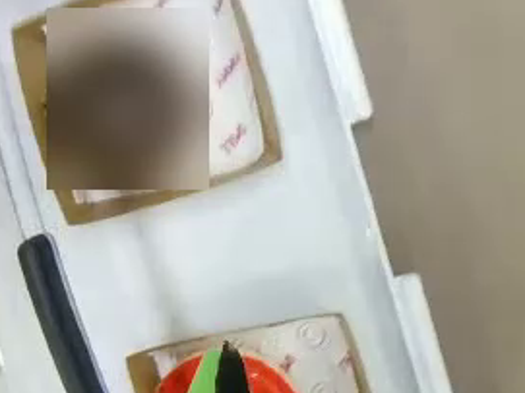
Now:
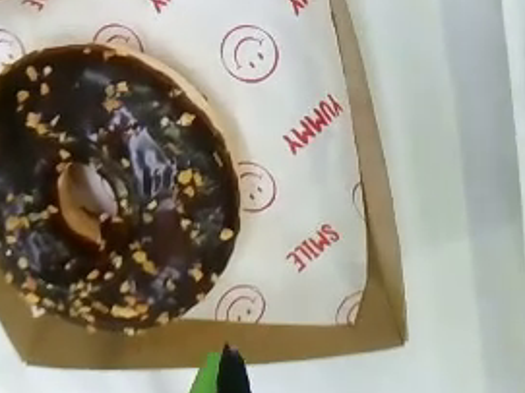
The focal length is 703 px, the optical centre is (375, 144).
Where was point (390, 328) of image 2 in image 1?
[273, 154]
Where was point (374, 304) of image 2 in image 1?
[267, 156]
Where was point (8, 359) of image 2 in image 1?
hidden
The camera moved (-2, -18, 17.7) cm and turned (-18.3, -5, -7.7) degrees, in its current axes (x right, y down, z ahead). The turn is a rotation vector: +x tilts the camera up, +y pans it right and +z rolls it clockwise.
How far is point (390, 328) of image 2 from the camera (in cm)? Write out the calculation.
Same point in image 1: (273, 154)
Lens distortion: small
Without the rotation = (273, 154) rotated by (18.3, 5, 7.7) degrees = (347, -86)
Shift in y = -86 − 328 = -414 px
Pixels from centre = -86 − 144 = -230 px
Depth = (focal length × move down − pixels from centre × move ahead) ÷ shift = (703 × (-18) − (-230) × 17.7) ÷ (-414) = (-12654 − (-4071)) ÷ (-414) = -8583 ÷ (-414) = 20.7 cm
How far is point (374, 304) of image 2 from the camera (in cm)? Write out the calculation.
Same point in image 1: (267, 156)
Lens distortion: small
Without the rotation = (267, 156) rotated by (18.3, 5, 7.7) degrees = (341, -85)
Shift in y = -85 − 304 = -389 px
Pixels from centre = -85 − 144 = -229 px
Depth = (focal length × move down − pixels from centre × move ahead) ÷ shift = (703 × (-18) − (-229) × 17.7) ÷ (-389) = (-12654 − (-4053.3)) ÷ (-389) = -8600.7 ÷ (-389) = 22.1 cm
